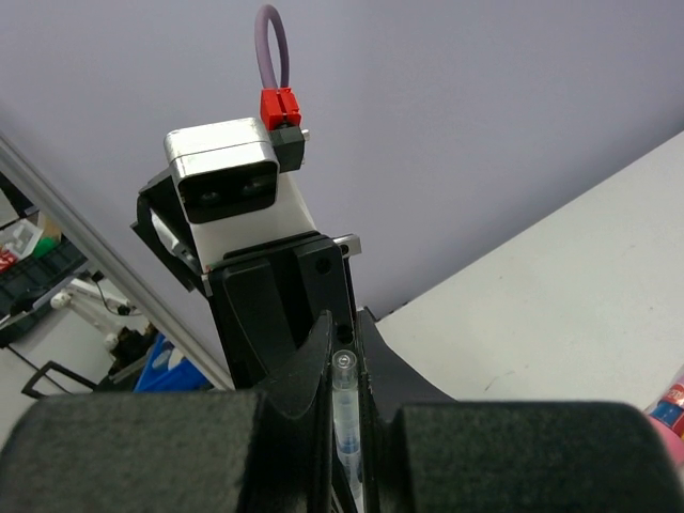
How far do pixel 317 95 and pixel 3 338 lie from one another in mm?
2542

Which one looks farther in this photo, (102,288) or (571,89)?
(102,288)

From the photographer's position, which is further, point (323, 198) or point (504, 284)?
point (323, 198)

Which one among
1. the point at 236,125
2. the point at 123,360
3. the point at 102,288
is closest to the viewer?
the point at 236,125

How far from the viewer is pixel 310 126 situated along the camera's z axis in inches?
26.54

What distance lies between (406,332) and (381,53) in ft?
1.457

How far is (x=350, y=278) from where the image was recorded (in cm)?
21.0

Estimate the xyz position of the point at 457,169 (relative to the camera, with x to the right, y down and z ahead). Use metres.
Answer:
(0.188, -0.164, 0.734)

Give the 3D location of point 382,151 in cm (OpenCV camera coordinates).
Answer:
(5.3, -18.7, 70.5)

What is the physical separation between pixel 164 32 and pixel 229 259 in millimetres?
561

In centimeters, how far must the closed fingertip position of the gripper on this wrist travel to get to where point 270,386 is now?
6.5

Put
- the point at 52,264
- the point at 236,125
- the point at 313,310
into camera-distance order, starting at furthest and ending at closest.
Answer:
1. the point at 52,264
2. the point at 313,310
3. the point at 236,125

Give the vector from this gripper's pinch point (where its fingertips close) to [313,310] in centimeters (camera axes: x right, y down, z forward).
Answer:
(-1.5, 0.4, 4.3)

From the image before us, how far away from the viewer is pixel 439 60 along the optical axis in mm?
662

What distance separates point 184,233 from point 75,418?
0.748 ft

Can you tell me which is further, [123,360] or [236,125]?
[123,360]

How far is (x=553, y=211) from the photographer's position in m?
0.789

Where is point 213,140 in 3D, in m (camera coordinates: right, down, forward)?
(-0.055, -0.049, 0.167)

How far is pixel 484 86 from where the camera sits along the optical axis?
68.7 cm

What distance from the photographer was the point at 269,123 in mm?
183

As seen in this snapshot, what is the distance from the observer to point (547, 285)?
601 mm

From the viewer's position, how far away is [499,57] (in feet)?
2.203

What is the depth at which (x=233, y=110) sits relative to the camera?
2.126ft

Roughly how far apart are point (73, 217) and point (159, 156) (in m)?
0.169

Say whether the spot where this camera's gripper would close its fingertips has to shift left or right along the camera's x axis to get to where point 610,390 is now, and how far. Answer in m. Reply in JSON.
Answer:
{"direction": "right", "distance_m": 0.271}

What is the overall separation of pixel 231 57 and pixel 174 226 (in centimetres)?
47.5

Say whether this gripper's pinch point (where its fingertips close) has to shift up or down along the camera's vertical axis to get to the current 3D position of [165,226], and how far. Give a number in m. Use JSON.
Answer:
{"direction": "up", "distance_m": 0.040}
